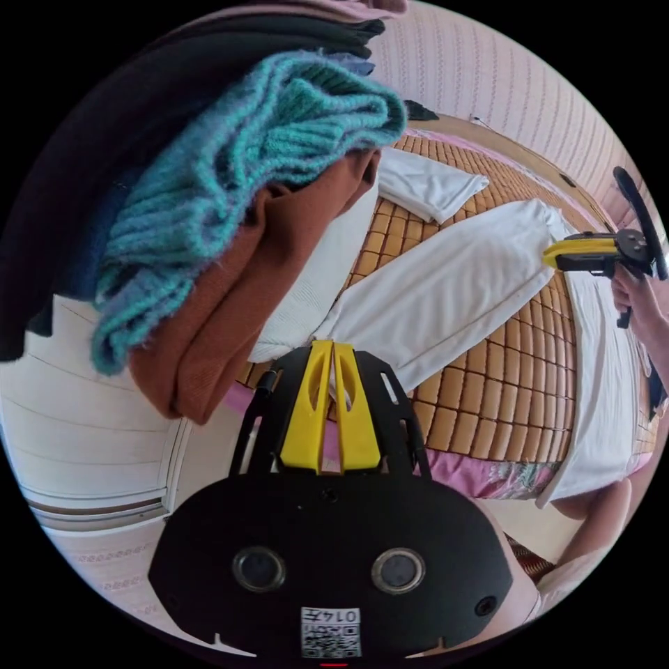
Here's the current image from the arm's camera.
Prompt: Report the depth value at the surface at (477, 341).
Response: About 176 mm

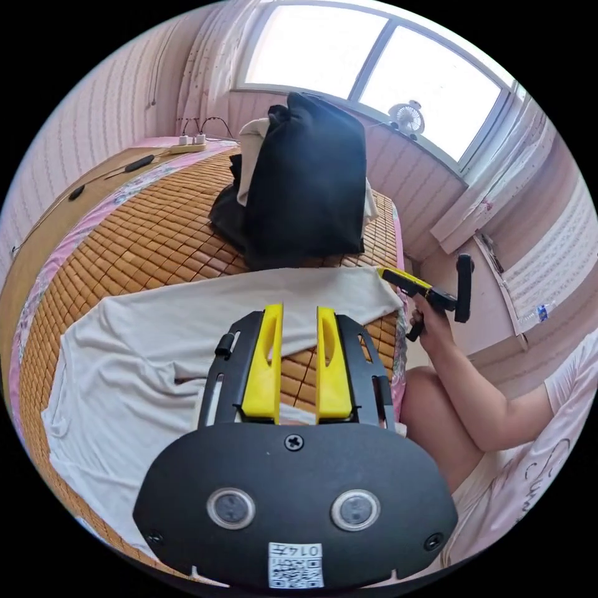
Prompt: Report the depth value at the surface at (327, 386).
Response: About 69 mm

